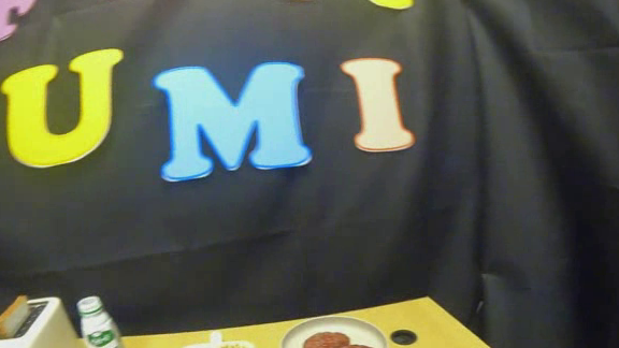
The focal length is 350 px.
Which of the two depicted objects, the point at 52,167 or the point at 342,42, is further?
the point at 342,42

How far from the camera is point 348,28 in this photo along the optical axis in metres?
0.910

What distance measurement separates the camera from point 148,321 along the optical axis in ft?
2.307

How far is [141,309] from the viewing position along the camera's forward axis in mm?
701

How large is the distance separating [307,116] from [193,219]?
389mm

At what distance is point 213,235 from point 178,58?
501mm

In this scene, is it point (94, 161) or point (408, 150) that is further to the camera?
point (408, 150)

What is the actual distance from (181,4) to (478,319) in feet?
4.226

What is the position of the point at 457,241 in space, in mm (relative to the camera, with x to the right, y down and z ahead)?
(417, 197, 913)

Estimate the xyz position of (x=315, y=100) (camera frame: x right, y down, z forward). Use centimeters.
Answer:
(1.5, -21.4, 86.8)

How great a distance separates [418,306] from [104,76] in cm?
94.8

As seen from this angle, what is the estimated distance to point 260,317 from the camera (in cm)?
78.6

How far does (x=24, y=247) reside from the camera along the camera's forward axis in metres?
0.622

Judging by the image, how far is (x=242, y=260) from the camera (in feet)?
2.577

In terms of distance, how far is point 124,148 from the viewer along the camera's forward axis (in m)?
0.723

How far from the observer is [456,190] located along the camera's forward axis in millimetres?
935

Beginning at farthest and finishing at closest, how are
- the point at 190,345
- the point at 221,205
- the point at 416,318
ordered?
1. the point at 221,205
2. the point at 416,318
3. the point at 190,345

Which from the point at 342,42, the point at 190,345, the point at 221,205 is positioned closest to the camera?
the point at 190,345

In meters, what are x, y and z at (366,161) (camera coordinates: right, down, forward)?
(0.145, -0.040, 0.895)

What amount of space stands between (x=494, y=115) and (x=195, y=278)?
0.947 meters

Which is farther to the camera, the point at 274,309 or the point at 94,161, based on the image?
the point at 274,309

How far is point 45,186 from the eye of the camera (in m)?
0.654

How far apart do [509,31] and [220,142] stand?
0.896 m
